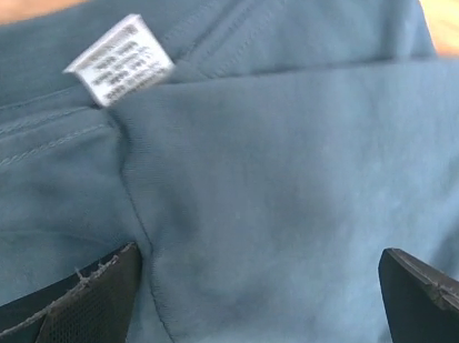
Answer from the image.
If the camera pans right, will the grey cloth at pixel (309,141) drift toward the middle of the frame?

Yes.

When the grey cloth at pixel (309,141) is dragged toward the photo's centre, which side of it trails, right or left?

Right.

